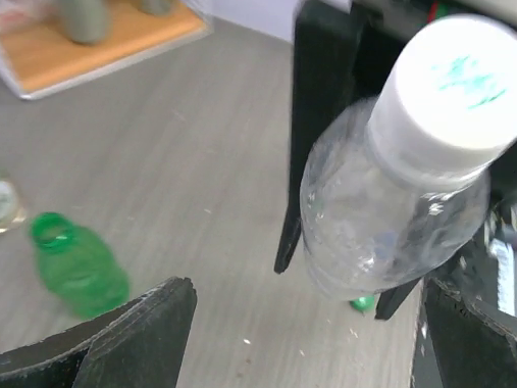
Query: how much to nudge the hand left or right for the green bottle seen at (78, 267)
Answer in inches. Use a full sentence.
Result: To line the gripper up with the green bottle seen at (78, 267), it needs to move 7.6 in left.
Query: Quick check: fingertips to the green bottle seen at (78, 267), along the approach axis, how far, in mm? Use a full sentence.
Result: The approach depth from the fingertips to the green bottle seen at (78, 267) is about 111 mm.
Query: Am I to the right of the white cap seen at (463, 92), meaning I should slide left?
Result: nope
